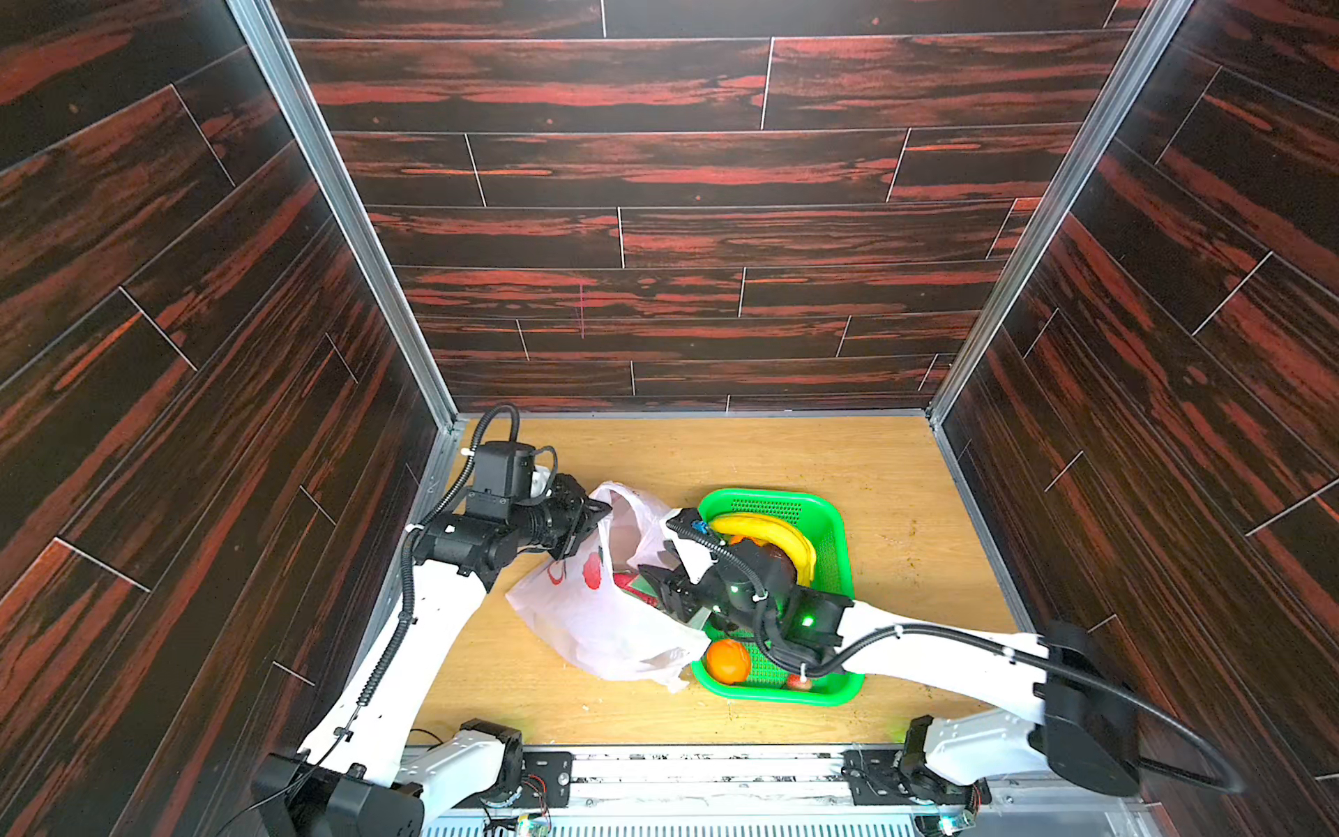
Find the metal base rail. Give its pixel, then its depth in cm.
(627, 791), 75.4 cm
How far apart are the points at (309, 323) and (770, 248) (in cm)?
77.0
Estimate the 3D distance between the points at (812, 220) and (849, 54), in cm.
23.1
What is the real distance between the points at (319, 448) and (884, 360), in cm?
109.9
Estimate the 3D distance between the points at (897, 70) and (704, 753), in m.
1.04
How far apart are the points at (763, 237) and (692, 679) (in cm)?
74.6
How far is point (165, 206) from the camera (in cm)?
56.7
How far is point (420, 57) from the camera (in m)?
0.71
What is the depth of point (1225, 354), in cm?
60.5
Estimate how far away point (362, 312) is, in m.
0.94
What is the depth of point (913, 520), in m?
1.04
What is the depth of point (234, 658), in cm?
65.8
